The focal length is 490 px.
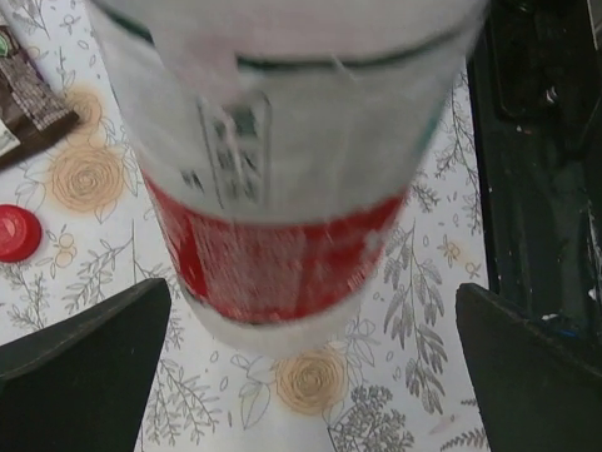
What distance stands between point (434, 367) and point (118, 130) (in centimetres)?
23.1

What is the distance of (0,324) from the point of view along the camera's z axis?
0.270 m

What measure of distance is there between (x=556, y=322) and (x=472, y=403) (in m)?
0.072

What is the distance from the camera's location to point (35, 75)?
0.289m

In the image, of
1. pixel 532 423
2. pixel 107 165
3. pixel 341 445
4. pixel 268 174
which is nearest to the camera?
pixel 268 174

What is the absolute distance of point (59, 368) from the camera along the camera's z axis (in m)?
0.089

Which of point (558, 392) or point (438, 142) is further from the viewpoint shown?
point (438, 142)

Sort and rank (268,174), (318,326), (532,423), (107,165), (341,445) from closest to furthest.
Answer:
(268,174), (532,423), (318,326), (341,445), (107,165)

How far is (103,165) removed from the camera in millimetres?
291

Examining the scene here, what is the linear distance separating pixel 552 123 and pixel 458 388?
0.178 m

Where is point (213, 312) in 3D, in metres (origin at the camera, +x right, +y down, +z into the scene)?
(-0.022, 0.021, 0.122)

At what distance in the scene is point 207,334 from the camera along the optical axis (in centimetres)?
27.4

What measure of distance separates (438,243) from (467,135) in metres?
0.072

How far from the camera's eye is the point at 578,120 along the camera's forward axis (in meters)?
0.306

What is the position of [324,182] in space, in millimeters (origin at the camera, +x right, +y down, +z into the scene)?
(4, -7, 78)

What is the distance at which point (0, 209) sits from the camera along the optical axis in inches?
10.68

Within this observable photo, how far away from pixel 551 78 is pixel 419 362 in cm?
20.0

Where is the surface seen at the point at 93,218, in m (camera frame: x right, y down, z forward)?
(-0.119, -0.004, 0.284)

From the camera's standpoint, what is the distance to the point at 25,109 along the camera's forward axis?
27.6cm

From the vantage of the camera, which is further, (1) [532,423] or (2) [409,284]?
(2) [409,284]

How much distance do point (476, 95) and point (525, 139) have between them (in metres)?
0.042

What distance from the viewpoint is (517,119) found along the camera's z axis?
30.9 centimetres

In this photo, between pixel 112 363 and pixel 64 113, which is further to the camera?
pixel 64 113
